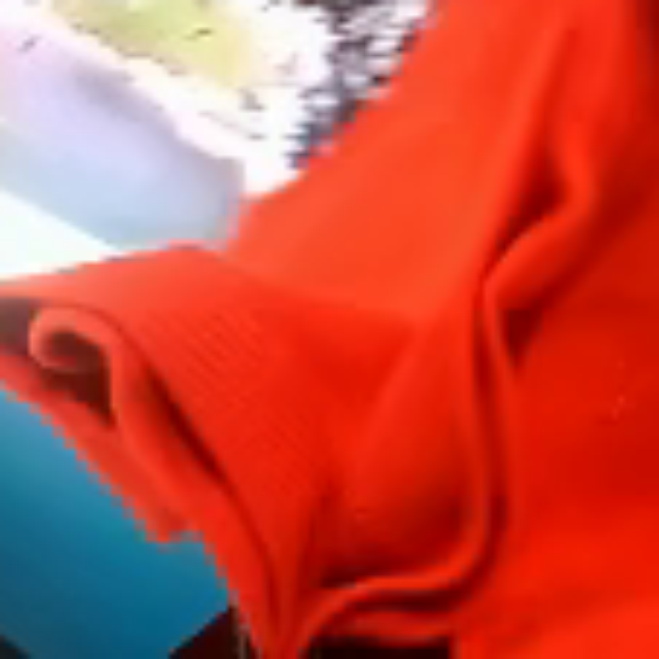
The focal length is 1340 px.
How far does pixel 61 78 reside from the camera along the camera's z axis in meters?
0.354

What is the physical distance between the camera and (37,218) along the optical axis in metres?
0.366

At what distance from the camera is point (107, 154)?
0.349 meters

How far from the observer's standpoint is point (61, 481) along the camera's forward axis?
0.381 meters

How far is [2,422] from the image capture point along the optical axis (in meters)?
0.388

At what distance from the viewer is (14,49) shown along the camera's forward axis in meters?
0.361

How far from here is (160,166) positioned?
0.341 m
